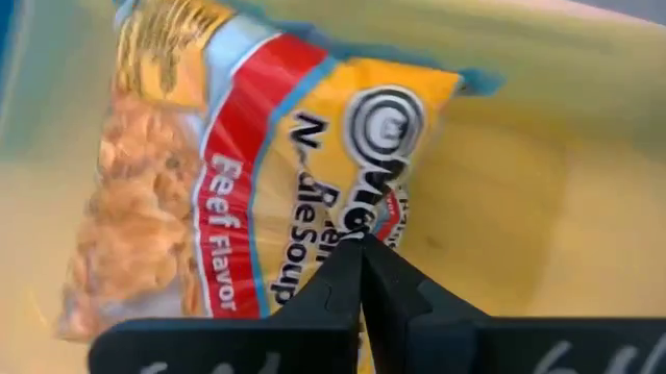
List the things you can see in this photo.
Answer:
There is a shiny printed food packet, a pale yellowish surface beneath it, and black gripper parts along the bottom edge.
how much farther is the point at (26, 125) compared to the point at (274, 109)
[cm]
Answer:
7.3 cm
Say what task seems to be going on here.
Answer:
The gripper seems to be picking up or setting down a packet.
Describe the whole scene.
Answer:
A crinkled packet of noodle soup with orange, red, white and blue printing lies on a pale yellowish surface. Black gripper parts reach in from the bottom of the view, partly covering the packet's lower end. The image is somewhat blurry, especially around the edges.
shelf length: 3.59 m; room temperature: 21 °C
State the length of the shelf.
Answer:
The shelf is 3.59 m long.
